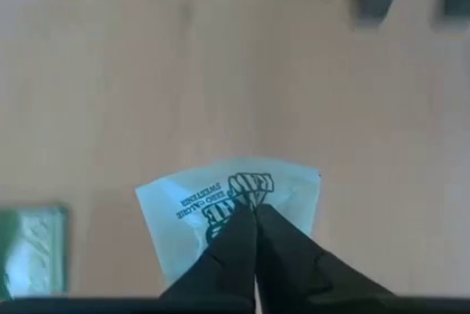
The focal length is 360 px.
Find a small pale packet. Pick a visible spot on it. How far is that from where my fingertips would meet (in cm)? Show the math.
Where the fingertips would meet: at (249, 230), depth ≈ 10.9 cm
Small pale packet: at (190, 199), depth ≈ 11.7 cm
Ahead = object depth − fingertip depth = 11.7 − 10.9 = 0.8 cm
Right of the fingertips ≈ -1.8 cm
Down from the fingertips ≈ -0.9 cm
Straight-line distance = √(ahead² + right² + down²) = √(0.8² + (-1.8)² + (-0.9)²) = 2.2 cm
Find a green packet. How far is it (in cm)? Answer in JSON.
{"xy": [30, 227], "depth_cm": 20.2}
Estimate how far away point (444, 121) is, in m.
0.237
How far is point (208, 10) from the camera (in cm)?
24.4
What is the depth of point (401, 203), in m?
0.221
